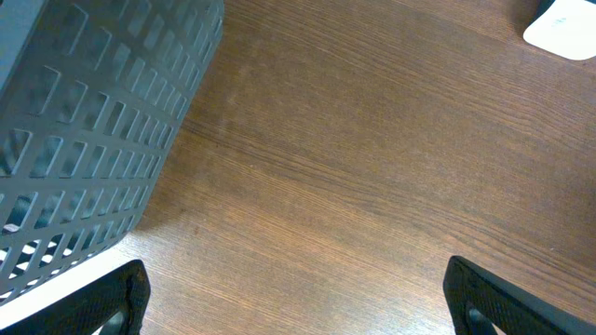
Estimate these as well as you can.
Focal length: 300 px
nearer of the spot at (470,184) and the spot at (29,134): the spot at (29,134)
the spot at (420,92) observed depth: 39.6 cm
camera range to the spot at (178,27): 26.4 cm
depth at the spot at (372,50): 40.1 cm
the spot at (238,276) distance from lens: 38.0 cm
